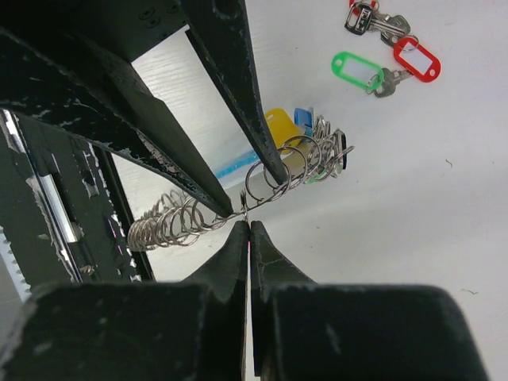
How long is the green tagged key at (352, 67) at its longest point?
1: 0.09 m
2: 0.05 m
3: 0.16 m
2
distance from camera to the green tagged key at (352, 67)?
1: 0.42 m
2: 0.18 m
3: 0.63 m
4: 0.27 m
4
How far is the silver key at (394, 77) from me, looking through this camera?
1: 0.09 m
2: 0.15 m
3: 0.28 m
3
Can you estimate how wide the green tagged key at (352, 67) actually is? A rough figure will do.
0.02 m
